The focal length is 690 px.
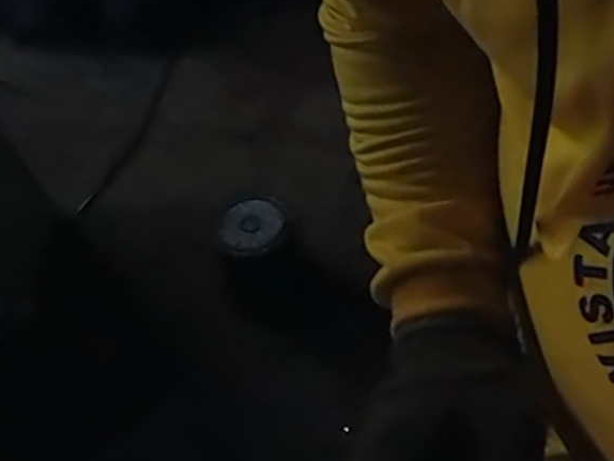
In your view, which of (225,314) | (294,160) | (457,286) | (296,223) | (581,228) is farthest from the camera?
(294,160)

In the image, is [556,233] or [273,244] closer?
[556,233]

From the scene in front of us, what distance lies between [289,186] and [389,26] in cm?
119.0

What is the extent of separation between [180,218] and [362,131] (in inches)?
57.29

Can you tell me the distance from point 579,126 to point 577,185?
0.032 m

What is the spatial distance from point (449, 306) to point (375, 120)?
0.346 ft

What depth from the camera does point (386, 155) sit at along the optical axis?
362mm

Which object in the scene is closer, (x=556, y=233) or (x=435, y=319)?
(x=556, y=233)

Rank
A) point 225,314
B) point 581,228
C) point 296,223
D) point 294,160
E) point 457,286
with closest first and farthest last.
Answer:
point 581,228, point 457,286, point 225,314, point 296,223, point 294,160

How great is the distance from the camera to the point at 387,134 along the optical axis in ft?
1.177

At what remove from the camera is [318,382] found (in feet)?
4.282

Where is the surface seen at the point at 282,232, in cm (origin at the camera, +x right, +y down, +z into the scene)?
(-4.6, 0.4, 130.7)

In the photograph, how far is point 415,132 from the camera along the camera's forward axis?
1.140ft

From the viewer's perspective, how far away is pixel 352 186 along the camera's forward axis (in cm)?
139.3

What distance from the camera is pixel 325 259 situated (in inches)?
52.46

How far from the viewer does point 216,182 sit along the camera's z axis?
1.825 m

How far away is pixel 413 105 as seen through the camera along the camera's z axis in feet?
1.145

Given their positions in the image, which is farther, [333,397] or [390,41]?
[333,397]

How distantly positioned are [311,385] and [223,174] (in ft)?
2.431

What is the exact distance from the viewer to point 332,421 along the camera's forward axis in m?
1.310

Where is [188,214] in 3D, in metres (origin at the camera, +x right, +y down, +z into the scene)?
(-0.306, -0.041, 1.793)

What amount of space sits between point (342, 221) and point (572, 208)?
3.674ft

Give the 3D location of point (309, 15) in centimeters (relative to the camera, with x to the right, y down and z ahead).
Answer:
(0.9, -68.0, 219.4)
